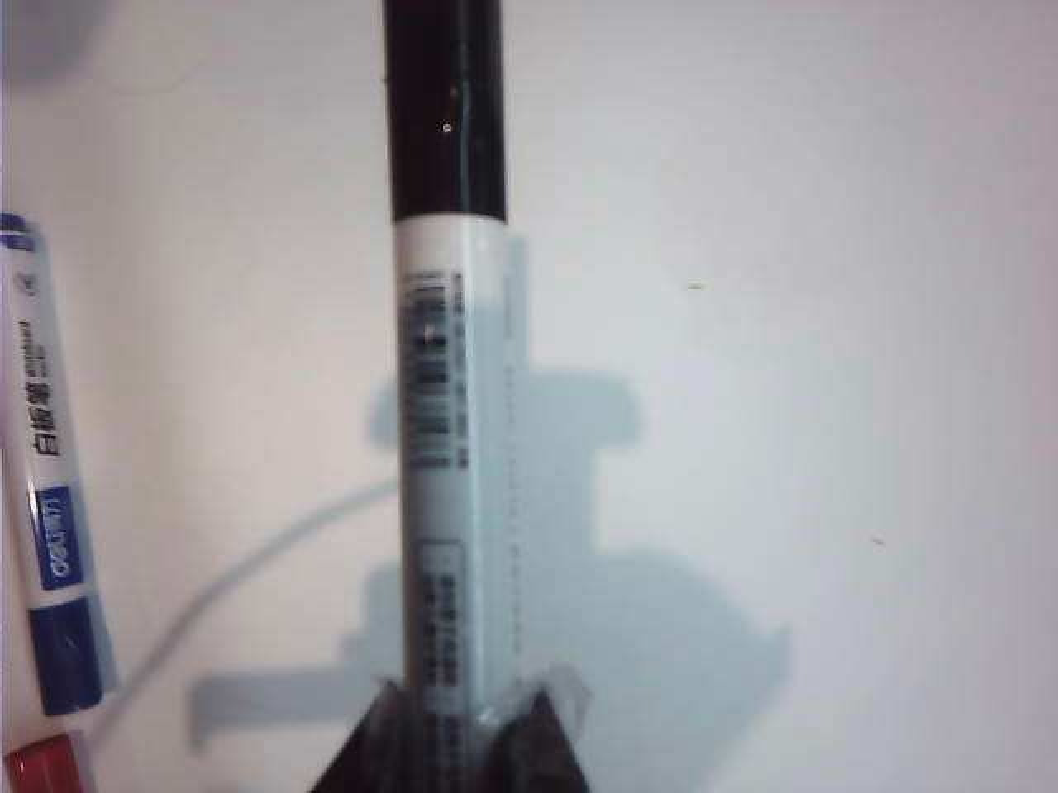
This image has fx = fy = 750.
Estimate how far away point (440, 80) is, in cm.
10.0
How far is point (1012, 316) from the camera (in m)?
0.298
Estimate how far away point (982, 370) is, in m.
0.295
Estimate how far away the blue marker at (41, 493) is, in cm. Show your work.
Real size ≈ 14.5 cm
Opposite edges: (8, 215), (68, 713)
Size in the image = √((68 - 8)² + (713 - 215)²) = 502 px
Distance = focal length · real size / size in the image = 750 · 14.5 / 502 = 21.7 cm
